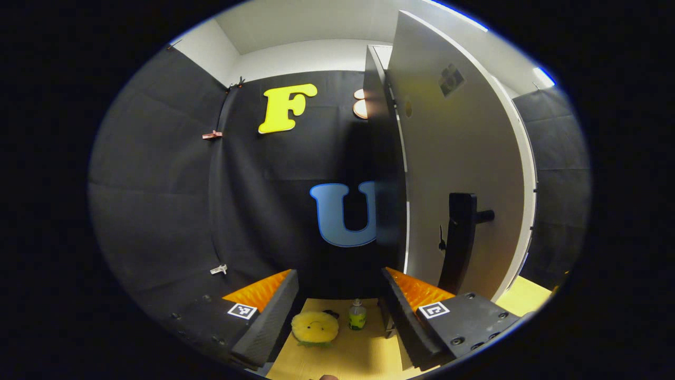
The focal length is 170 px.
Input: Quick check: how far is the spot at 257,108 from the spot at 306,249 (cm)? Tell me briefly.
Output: A string stretched from the spot at 257,108 to the spot at 306,249 would measure 79.5 centimeters.
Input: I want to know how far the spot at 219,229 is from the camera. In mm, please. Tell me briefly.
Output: The distance from the camera to the spot at 219,229 is 608 millimeters.
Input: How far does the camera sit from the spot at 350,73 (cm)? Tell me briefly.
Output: Measured from the camera, the spot at 350,73 is 71.0 centimeters away.
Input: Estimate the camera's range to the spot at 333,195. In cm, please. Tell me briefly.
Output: In this image, the depth of the spot at 333,195 is roughly 67.9 centimeters.
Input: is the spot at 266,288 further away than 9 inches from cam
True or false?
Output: False.
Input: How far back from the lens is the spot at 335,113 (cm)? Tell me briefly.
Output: The spot at 335,113 appears at a camera distance of 69.5 centimeters.
